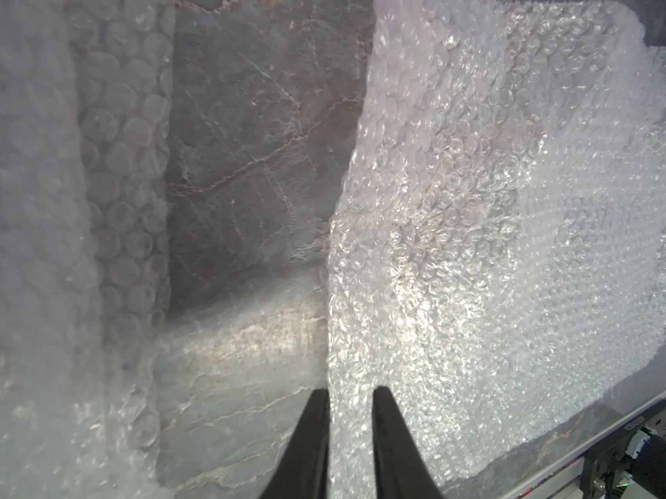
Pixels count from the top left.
Which is the closer of the two, the spot at (634, 304) or the spot at (166, 215)?
spot at (166, 215)
More than 2 inches between the camera and the spot at (175, 282)? (yes/no)
yes
How far from the spot at (346, 381) is the spot at (152, 409)? [inches] Digits only.
3.7
What's the distance to the spot at (346, 381) from the camera position? [inches] Digits only.
6.4
Can you tell if the spot at (152, 409) is more than 2 inches away from the camera? (yes/no)
yes
Identify the one closer to the camera: the spot at (77, 28) or the spot at (591, 183).
spot at (77, 28)
Any idea how far the spot at (591, 183) is from the spot at (166, 215)? [inches] Digits only.
11.3
